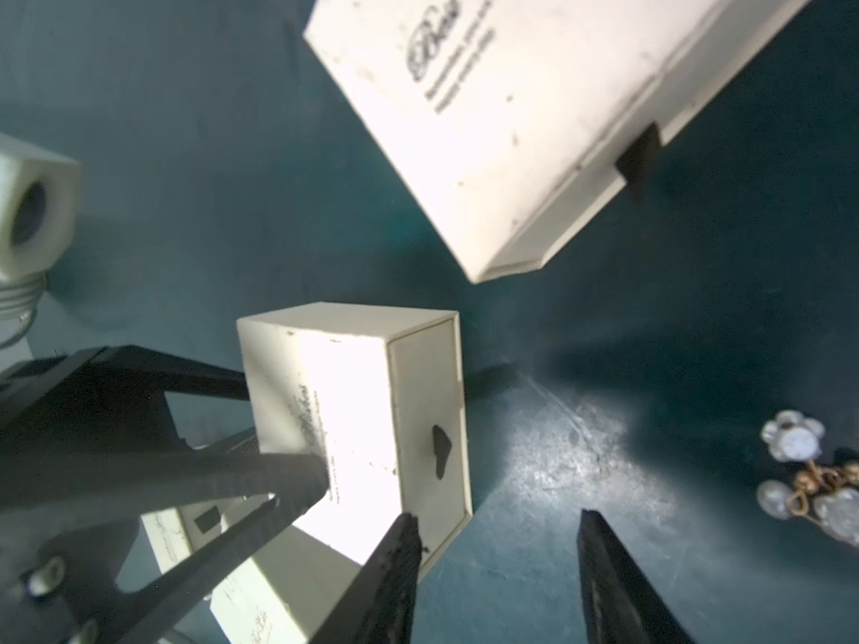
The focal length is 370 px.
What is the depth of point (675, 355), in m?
0.100
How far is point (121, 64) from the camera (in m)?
0.233
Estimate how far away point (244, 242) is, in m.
0.197
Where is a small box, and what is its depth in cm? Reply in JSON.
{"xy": [353, 371], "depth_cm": 11.2}
